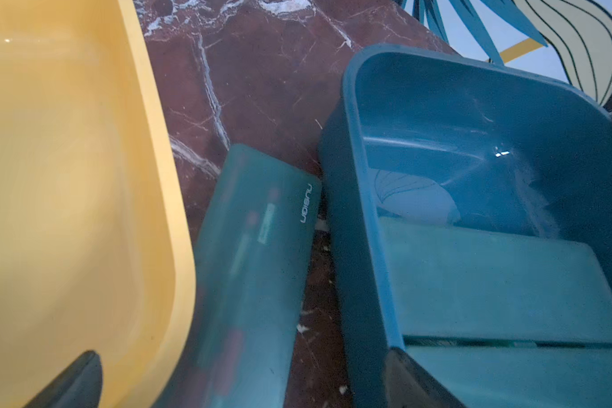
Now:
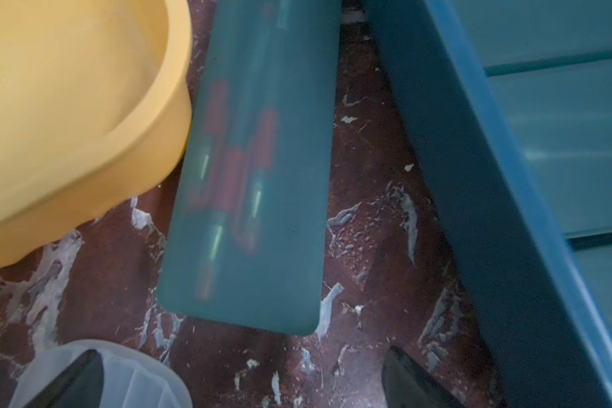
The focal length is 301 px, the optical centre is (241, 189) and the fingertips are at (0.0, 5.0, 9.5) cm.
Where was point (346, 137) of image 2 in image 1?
[296, 347]
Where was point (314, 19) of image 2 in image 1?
[290, 240]
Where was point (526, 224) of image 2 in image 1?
out of view
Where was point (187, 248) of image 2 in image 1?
out of view
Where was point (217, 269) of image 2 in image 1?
out of view
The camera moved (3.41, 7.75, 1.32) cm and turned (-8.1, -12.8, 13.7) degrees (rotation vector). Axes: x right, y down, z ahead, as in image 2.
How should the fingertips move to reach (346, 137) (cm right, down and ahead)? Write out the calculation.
In image 1: (296, 347)
Lens distortion: small, but non-square pixels can throw off triangulation
Depth by eye ≈ 16.9 cm
Right of the camera ≈ 5.9 cm
Down from the camera ≈ -2.7 cm
Offset = (right, down, depth) - fingertips = (5.9, -2.7, 16.9) - (0.0, 5.0, 9.5) = (5.9, -7.7, 7.4) cm
Between the fingers? no
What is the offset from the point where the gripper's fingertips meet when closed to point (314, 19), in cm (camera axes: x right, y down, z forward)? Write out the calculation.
In image 1: (290, 240)
Lens distortion: small, but non-square pixels can throw off triangulation
Depth by eye ≈ 16.1 cm
Right of the camera ≈ 3.9 cm
Down from the camera ≈ -8.5 cm
Offset = (right, down, depth) - fingertips = (3.9, -8.5, 16.1) - (0.0, 5.0, 9.5) = (3.9, -13.5, 6.6) cm
Between the fingers? no
